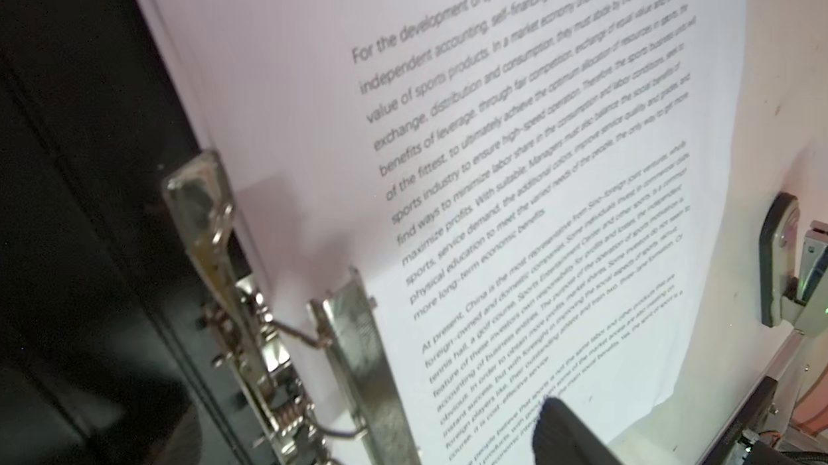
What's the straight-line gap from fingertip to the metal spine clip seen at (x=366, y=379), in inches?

0.6 inches

